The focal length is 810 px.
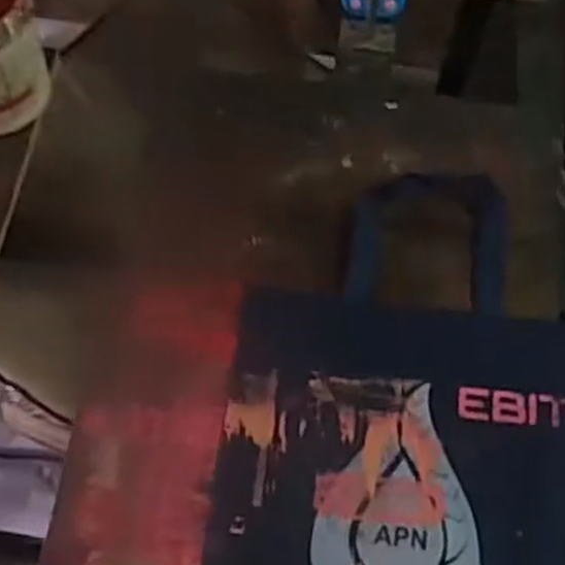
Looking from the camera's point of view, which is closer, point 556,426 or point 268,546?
point 268,546

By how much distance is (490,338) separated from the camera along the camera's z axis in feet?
2.341

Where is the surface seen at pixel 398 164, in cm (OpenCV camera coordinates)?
(11.4, -11.5, 80.2)

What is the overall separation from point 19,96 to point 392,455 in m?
0.481

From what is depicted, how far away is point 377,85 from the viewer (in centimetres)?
86.1

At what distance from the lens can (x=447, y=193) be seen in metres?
0.742

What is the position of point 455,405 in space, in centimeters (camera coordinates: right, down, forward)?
(14.5, 10.4, 67.2)

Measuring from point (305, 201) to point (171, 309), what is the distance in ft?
0.563

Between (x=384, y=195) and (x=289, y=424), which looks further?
(x=384, y=195)

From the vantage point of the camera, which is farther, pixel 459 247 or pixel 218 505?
pixel 459 247

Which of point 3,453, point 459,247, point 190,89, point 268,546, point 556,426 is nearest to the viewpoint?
point 268,546

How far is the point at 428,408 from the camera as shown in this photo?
2.189 ft

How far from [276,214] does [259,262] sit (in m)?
0.058

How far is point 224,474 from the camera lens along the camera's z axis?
2.060 ft

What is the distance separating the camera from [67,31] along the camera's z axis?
1.763 m

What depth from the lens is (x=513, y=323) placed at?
2.372ft

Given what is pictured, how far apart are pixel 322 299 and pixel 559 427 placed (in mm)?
228

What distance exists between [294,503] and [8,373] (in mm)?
743

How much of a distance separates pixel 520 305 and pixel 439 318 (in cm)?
7.2

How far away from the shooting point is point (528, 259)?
0.724 m

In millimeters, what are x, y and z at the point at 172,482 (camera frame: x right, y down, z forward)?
(-87, 159, 633)

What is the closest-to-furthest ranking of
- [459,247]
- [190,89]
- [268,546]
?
[268,546], [459,247], [190,89]

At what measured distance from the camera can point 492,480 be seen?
63.9 centimetres
